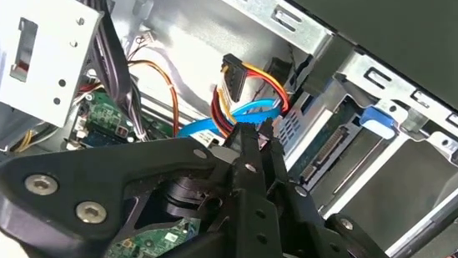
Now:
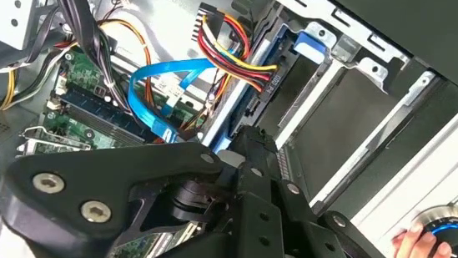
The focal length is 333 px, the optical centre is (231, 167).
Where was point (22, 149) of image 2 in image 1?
hidden
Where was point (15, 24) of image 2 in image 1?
[57, 102]
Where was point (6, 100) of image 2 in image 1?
[23, 143]
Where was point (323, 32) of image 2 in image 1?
[394, 107]
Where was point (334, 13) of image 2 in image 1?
[413, 95]
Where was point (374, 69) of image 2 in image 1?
[445, 142]
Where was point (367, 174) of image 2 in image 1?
[430, 246]
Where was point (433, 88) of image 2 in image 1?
out of view
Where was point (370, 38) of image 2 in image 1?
[449, 118]
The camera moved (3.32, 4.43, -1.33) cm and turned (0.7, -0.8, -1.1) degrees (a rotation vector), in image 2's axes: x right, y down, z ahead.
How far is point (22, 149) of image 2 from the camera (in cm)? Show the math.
Match in image 1: hidden, so can't triangulate
Depth by eye ≈ 34.7 cm
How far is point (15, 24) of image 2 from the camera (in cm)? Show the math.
Match in image 1: (57, 102)
Lens distortion: small
Without the rotation = (57, 102) rotated by (-0.7, 0.8, 1.1) degrees = (65, 103)
Disparity in y = 103 − 24 = 79 px
Pixels from centre = 103 − 167 = -64 px
Depth = (focal length × move down − pixels from centre × move ahead) / disparity = (333 × 4.43 − (-64) × (-1.33)) / 79 = (1475.19 − 85.12) / 79 = 1390.07 / 79 = 17.6 cm
